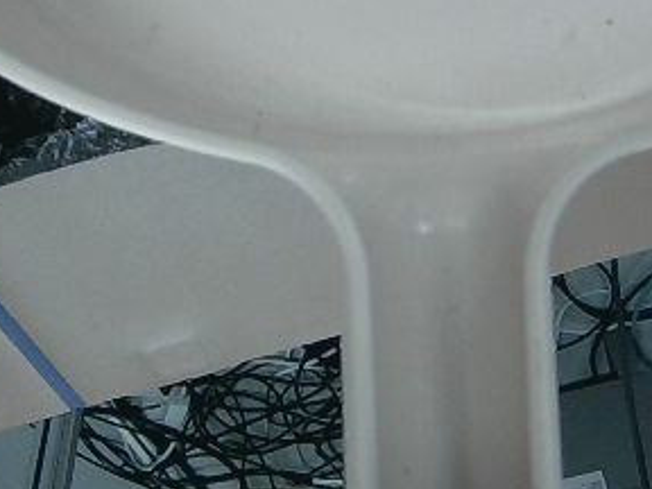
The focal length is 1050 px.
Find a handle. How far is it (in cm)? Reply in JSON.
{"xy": [451, 435], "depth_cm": 14.2}
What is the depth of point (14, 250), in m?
0.51
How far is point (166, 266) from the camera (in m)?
0.52
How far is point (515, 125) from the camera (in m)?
0.18
